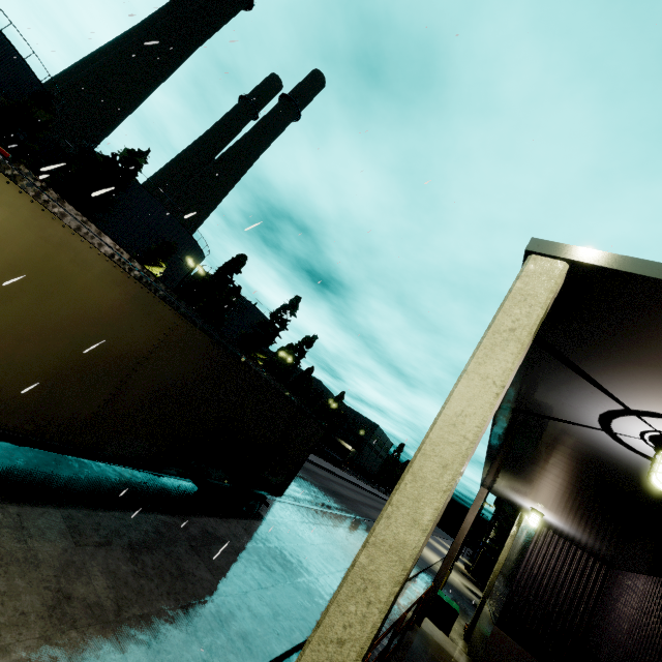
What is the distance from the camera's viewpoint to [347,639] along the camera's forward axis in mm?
1590

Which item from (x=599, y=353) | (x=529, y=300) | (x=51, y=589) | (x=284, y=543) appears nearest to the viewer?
(x=529, y=300)

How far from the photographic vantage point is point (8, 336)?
393cm

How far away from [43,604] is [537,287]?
582 cm

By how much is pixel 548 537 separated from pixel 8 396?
47.3 ft

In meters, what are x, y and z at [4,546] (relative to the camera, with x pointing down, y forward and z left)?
(2.59, 3.98, 3.93)

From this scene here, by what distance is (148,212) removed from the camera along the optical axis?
38.1 metres

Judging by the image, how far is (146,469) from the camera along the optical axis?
6.24 m

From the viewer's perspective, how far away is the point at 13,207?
11.6ft

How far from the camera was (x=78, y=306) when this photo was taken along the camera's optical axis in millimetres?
4367

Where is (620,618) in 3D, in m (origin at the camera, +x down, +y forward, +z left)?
(7.19, 8.30, -7.25)

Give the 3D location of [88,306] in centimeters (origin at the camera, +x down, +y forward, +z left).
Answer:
(-33, 446, 327)

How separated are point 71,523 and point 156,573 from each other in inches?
59.5

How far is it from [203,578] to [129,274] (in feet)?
17.8

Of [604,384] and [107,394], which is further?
[107,394]

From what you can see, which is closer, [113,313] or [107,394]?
[113,313]

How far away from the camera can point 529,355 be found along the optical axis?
3357mm

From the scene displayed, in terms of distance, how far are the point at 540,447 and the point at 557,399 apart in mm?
2024

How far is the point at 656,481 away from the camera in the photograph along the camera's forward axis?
3045 millimetres

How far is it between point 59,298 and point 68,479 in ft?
12.5

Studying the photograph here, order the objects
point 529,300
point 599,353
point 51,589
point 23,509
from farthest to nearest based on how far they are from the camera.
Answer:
1. point 23,509
2. point 51,589
3. point 599,353
4. point 529,300

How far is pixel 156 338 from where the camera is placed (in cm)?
541

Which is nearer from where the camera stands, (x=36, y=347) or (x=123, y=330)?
(x=36, y=347)
